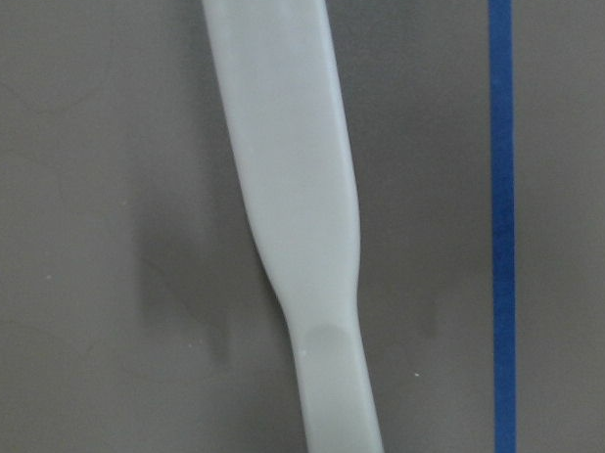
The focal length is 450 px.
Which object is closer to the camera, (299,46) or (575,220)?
(299,46)

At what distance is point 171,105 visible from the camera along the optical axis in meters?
0.198

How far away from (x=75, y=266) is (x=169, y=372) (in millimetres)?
64

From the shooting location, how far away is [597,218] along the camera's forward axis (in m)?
0.202

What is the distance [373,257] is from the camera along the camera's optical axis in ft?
0.670

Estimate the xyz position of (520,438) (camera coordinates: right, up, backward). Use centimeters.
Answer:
(10.2, -9.9, -21.0)

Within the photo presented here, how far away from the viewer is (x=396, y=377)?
20.8 centimetres

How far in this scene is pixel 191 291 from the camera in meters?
0.206

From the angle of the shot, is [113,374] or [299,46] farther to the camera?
[113,374]

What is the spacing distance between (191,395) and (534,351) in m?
0.159

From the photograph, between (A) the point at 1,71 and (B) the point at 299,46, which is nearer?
(B) the point at 299,46

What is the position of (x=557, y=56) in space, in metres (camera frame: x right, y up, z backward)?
(0.112, 0.075, -0.197)

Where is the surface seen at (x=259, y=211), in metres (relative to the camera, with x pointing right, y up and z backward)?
(-0.015, 0.005, -0.156)

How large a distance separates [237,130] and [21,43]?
0.391 feet

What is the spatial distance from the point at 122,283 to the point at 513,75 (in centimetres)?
19.7

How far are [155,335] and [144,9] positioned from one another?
0.144m

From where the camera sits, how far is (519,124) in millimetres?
199

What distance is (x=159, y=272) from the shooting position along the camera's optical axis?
0.205 m

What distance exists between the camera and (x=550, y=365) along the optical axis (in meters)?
0.207

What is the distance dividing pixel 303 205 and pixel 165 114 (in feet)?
0.280

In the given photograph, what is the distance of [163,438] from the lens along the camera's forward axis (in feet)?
0.694
